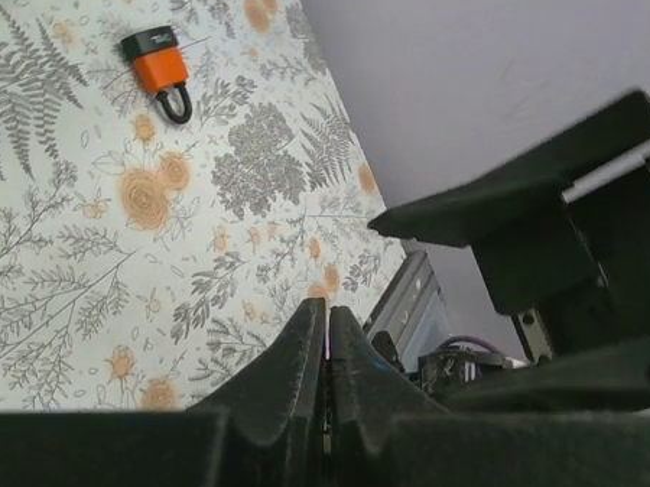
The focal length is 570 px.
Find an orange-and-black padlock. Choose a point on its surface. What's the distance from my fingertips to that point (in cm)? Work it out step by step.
Where the fingertips would meet: pixel (327, 315), depth ≈ 14.9 cm
Orange-and-black padlock: pixel (152, 52), depth ≈ 41.5 cm
Ahead = object depth − fingertip depth = 41.5 − 14.9 = 26.6 cm
Right of the fingertips ≈ -13.1 cm
Down from the fingertips ≈ -16.0 cm
Straight-line distance = √(ahead² + right² + down²) = √(26.6² + (-13.1)² + (-16.0)²) = 33.7 cm
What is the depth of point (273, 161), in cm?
55.3
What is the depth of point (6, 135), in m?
0.326
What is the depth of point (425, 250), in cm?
81.9
